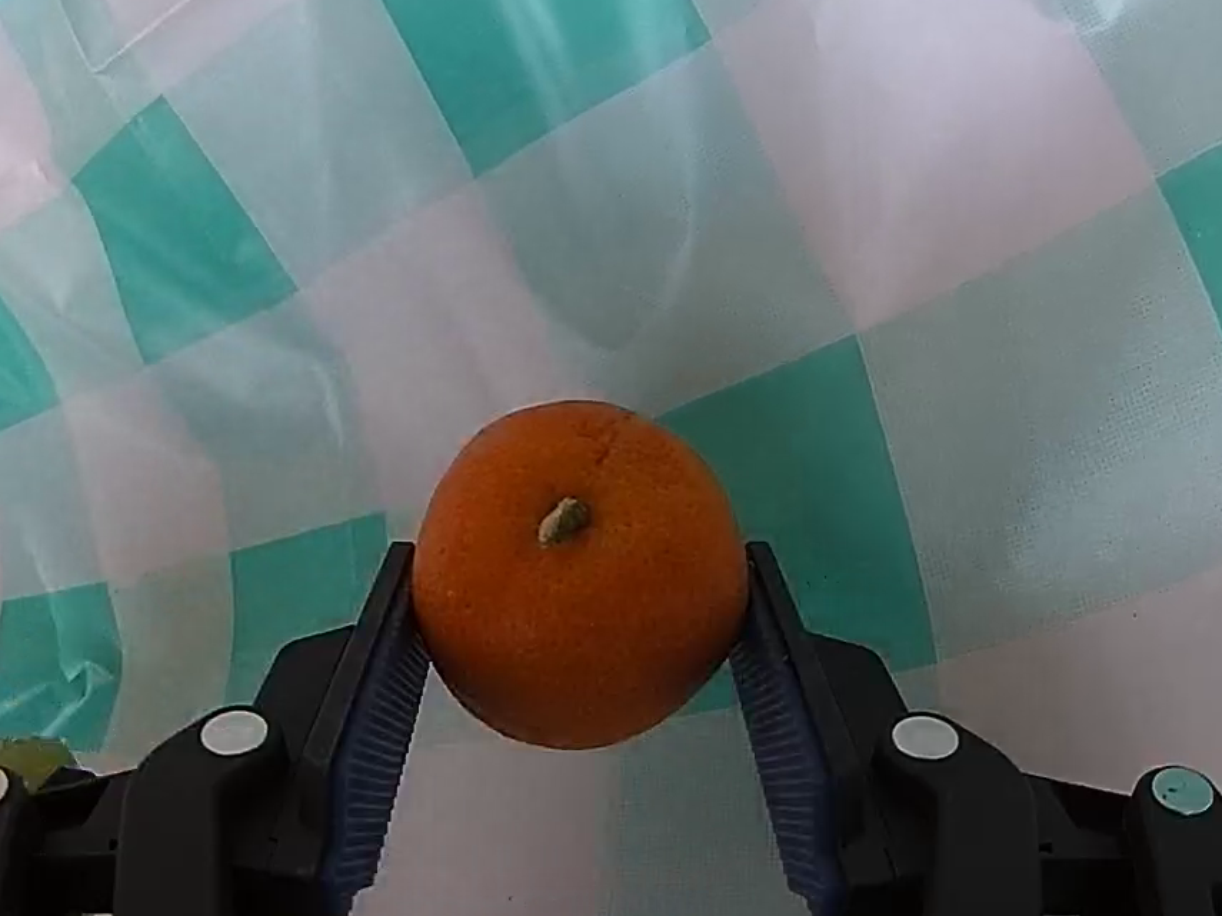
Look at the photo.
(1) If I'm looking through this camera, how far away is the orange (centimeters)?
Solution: 9.9 cm.
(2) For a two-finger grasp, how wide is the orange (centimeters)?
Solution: 4.2 cm.
